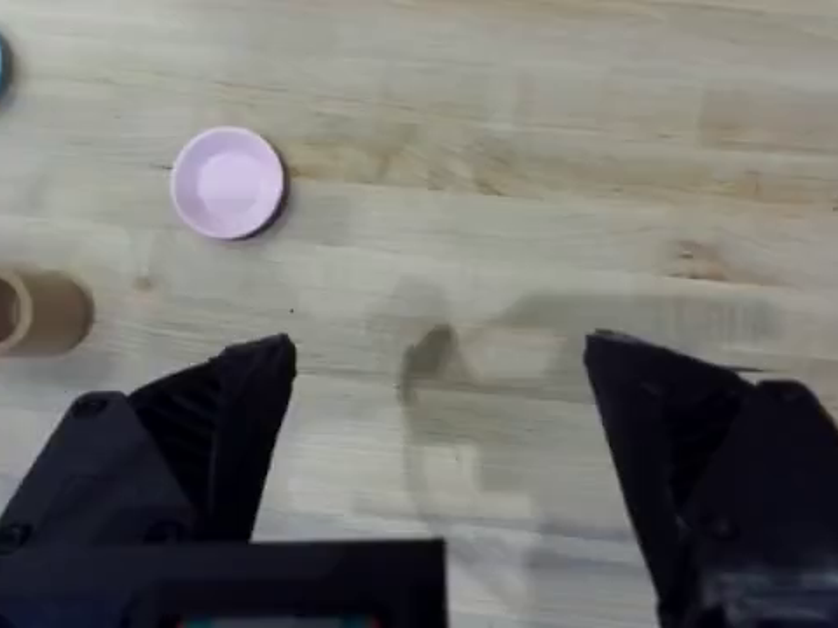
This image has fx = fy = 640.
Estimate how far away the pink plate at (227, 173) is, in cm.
45.1
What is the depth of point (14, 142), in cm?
46.6
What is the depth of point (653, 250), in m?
0.434
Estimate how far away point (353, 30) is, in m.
0.457
